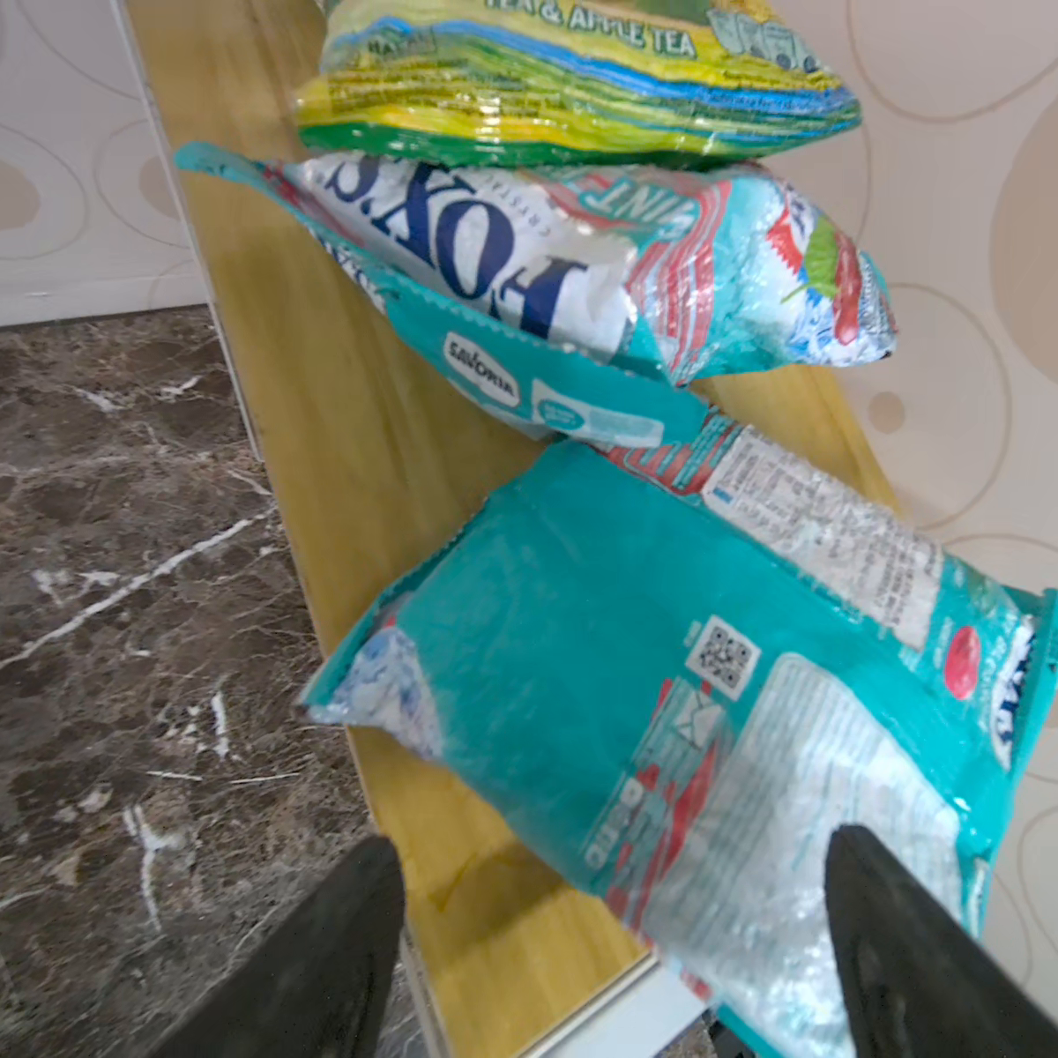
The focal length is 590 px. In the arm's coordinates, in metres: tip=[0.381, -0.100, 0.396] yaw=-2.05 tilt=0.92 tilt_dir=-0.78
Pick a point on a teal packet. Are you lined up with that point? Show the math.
Teal packet: pixel (690, 659)
Spot straight below the gripper: (585, 855)
Offset right in the image ≈ 0.018 m
Offset up in the image ≈ 0.032 m
Image right, in the arm's axes = (cos(yaw), sin(yaw)) = (cos(-2.05), sin(-2.05)) = (-0.461, -0.887)
Image up, in the arm's axes = (-sin(yaw), cos(yaw)) = (0.887, -0.461)
Move = offset right * image right + offset up * image up = 0.018 * (-0.461, -0.887) + 0.032 * (0.887, -0.461) = (0.020, -0.031) m
Goal = tip + move = (0.381, -0.100) + (0.020, -0.031) = (0.401, -0.131) m
Distance to move = sqrt(0.020^2 + (-0.031)^2) = 0.037 m
Lined up (within 0.02 m)? 0.037 >= 0.02, so no
